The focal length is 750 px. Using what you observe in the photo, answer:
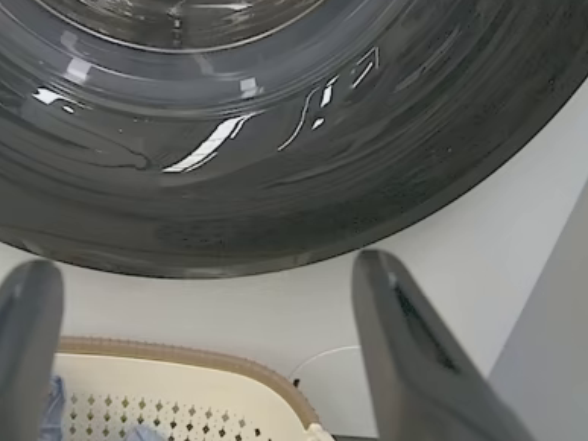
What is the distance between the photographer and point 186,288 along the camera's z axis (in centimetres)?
50.7

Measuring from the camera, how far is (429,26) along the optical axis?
15.14 inches

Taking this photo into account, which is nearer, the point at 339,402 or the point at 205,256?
the point at 205,256

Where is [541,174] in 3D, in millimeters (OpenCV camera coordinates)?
(152, -29, 475)

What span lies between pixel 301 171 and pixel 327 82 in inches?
2.01

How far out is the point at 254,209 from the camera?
0.424 meters

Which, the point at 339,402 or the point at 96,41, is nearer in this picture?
the point at 96,41

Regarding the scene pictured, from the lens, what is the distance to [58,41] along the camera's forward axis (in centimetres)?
41.5

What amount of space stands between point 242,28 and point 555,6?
171mm

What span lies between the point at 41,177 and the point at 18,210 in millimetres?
24

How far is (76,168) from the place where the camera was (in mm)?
410

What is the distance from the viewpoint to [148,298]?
1.669 ft

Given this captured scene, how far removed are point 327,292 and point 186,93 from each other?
0.173 meters

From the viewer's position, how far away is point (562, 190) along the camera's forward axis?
48.5 centimetres

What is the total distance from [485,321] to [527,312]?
30.0 cm

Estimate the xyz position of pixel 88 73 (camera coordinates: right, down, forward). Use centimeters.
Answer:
(-11.9, -8.5, 42.4)

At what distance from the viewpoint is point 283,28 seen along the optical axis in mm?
429

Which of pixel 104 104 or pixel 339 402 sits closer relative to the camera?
pixel 104 104

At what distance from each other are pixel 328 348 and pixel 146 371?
13.3 cm

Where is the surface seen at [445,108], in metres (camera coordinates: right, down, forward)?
(0.079, -0.058, 0.394)

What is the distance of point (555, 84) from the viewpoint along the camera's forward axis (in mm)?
379
